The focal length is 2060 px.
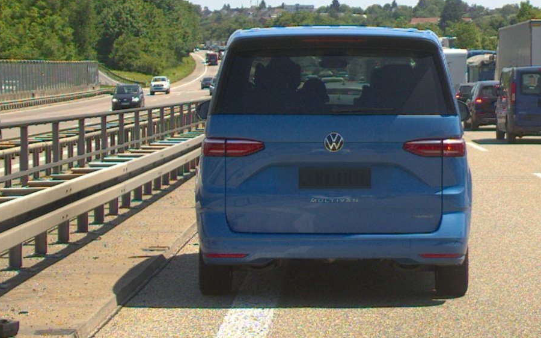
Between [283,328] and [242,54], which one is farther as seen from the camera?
[242,54]

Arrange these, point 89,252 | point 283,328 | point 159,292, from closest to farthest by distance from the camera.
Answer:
1. point 283,328
2. point 159,292
3. point 89,252

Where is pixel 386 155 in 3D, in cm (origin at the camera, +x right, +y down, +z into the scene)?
(75, -9, 1337)

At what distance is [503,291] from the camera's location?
1494cm

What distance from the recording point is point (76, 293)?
45.5 ft

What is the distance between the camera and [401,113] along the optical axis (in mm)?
13317

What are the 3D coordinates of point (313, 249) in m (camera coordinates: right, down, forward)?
(0.28, 0.51, 13.34)

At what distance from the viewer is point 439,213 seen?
13424 mm

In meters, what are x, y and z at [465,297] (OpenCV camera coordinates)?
(1.33, 0.87, 14.00)

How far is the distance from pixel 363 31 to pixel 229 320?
86.5 inches

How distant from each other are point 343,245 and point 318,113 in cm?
87

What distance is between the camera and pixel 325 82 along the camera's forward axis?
540 inches

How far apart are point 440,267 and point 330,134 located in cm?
111

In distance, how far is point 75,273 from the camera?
15.3 metres

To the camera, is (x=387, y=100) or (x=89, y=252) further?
(x=89, y=252)

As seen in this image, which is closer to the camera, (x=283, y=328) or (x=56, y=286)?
(x=283, y=328)

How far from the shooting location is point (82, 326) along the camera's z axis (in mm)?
12067

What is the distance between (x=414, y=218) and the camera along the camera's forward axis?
13.4 metres

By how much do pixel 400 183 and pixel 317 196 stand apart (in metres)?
0.55

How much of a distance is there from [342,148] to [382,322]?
3.93 feet

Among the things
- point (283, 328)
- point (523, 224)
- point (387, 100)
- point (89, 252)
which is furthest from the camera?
point (523, 224)

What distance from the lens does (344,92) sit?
44.3ft

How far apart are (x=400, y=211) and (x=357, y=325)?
95 cm
